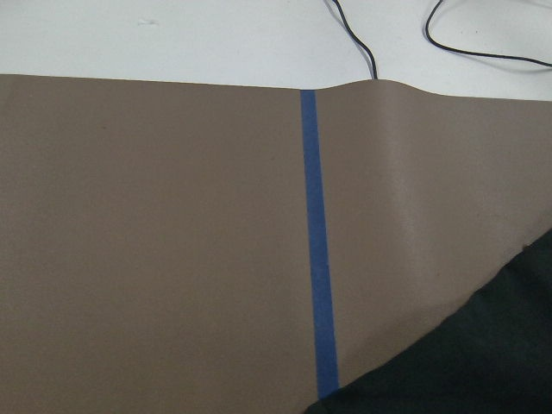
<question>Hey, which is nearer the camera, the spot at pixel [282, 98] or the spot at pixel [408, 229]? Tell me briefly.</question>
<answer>The spot at pixel [408, 229].</answer>
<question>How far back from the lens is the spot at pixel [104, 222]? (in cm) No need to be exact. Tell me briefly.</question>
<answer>I'd estimate 22 cm.</answer>
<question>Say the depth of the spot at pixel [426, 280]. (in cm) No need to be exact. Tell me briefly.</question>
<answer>About 22 cm.</answer>
